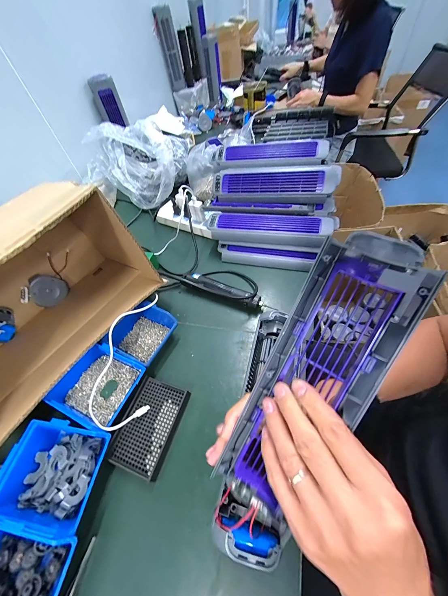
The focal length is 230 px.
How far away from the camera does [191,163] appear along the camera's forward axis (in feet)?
2.436

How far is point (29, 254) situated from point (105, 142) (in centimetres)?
46.9

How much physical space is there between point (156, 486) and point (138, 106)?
77.30 inches

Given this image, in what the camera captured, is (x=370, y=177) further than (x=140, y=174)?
Yes

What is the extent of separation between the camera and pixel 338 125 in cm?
125.8

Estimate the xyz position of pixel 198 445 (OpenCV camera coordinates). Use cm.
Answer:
(-4.1, 23.9, 36.5)

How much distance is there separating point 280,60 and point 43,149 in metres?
2.131

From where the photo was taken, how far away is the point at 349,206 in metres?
1.463

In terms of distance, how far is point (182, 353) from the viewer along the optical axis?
463 mm

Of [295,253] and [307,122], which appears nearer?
[295,253]

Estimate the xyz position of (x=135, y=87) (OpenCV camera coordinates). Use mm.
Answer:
(-542, -1294, 1389)

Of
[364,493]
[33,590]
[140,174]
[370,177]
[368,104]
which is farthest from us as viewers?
[368,104]

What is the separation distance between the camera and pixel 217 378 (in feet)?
1.397

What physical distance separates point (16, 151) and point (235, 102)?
1.191 meters

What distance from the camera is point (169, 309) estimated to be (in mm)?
539

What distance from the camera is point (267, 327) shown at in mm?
411

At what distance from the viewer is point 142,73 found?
51.57 inches

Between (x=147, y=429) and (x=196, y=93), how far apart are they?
65.11 inches

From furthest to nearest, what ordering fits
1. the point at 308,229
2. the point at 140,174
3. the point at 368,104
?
the point at 368,104 > the point at 140,174 > the point at 308,229

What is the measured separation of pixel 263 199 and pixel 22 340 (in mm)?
682

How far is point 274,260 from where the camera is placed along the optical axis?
1.879 ft

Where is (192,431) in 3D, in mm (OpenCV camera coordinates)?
(-52, 223, 376)

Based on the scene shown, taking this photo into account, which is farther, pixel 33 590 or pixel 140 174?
pixel 140 174
